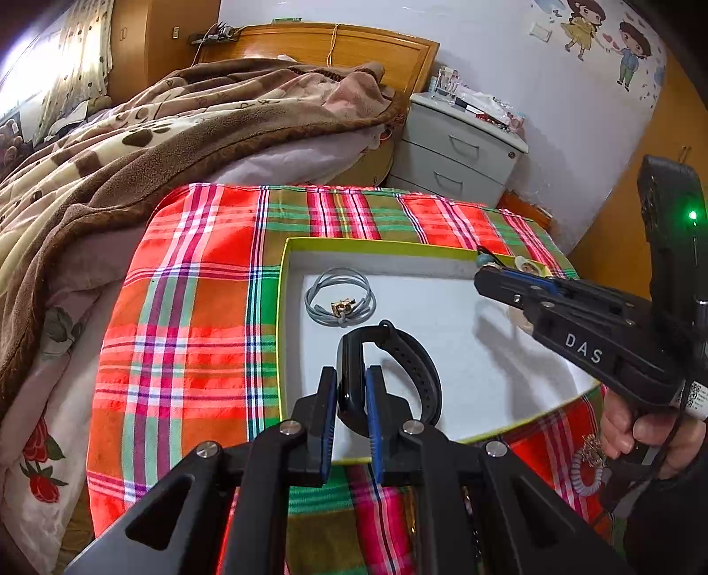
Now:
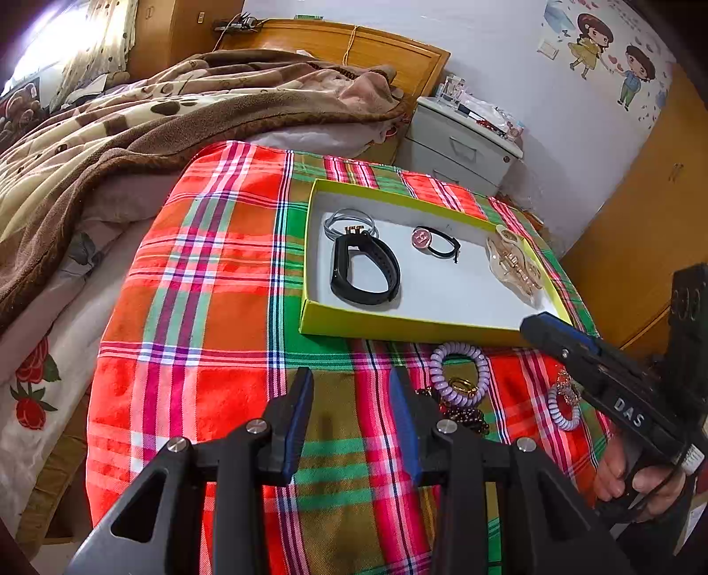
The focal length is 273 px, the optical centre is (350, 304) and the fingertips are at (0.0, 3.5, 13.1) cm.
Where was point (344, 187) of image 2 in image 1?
[328, 242]
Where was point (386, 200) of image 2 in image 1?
[383, 250]
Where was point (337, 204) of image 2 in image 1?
[321, 263]
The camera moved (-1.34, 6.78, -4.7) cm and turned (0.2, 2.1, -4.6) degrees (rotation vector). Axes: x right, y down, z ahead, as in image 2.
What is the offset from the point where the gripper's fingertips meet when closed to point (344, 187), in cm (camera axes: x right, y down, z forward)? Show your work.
In image 1: (328, 242)
Lens distortion: too large to triangulate
Depth by eye ≈ 24.8 cm
Right of the camera ≈ -0.5 cm
Down from the camera ≈ -11.3 cm
From the fingertips = (right, down, depth) - fingertips = (-0.5, -11.3, 24.8) - (0.0, 3.5, 13.1) = (-0.5, -14.8, 11.7) cm
Between the fingers? no
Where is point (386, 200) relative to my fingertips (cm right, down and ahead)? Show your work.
In image 1: (383, 250)
Lens distortion: too large to triangulate
Depth by eye ≈ 26.3 cm
Right of the camera ≈ 3.7 cm
Down from the camera ≈ -10.6 cm
From the fingertips = (right, down, depth) - fingertips = (3.7, -10.6, 26.3) - (0.0, 3.5, 13.1) = (3.7, -14.1, 13.2) cm
Between the fingers? no
